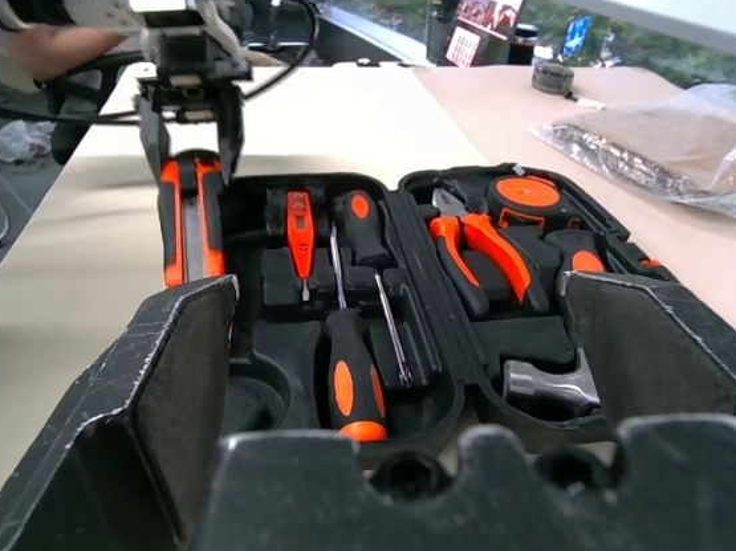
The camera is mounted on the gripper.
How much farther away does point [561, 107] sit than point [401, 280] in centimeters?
39.0
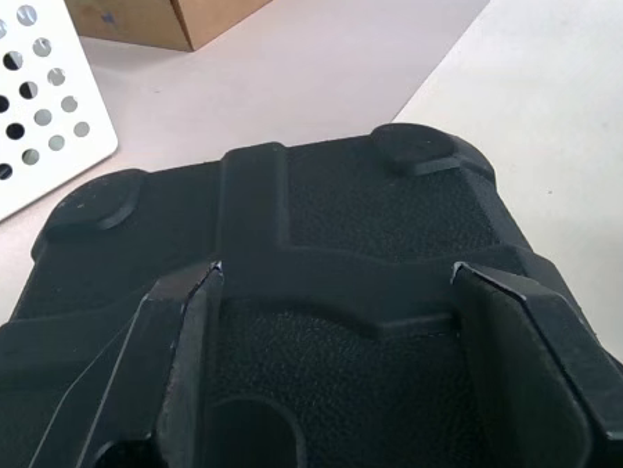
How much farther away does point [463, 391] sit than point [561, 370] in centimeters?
2.1
